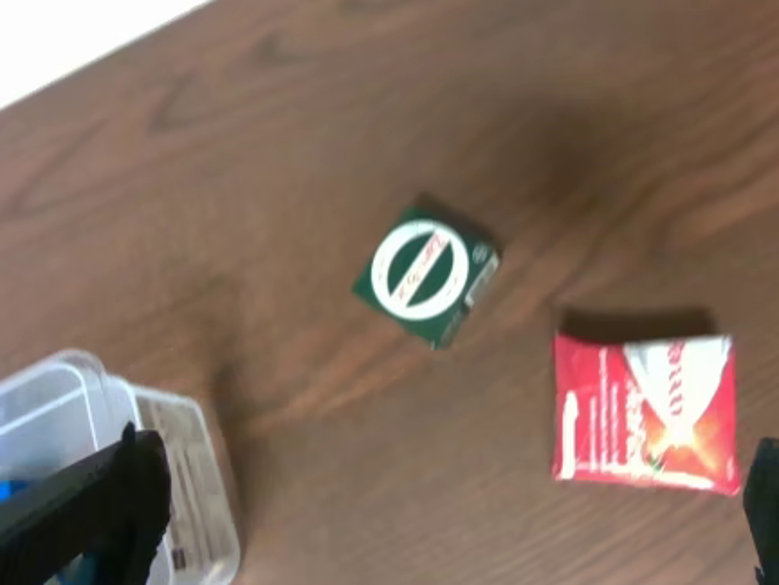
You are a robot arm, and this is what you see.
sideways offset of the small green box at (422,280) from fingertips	2.0 cm left
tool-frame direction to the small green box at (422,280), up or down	down
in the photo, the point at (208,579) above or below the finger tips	below
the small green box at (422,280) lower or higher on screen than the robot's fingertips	higher
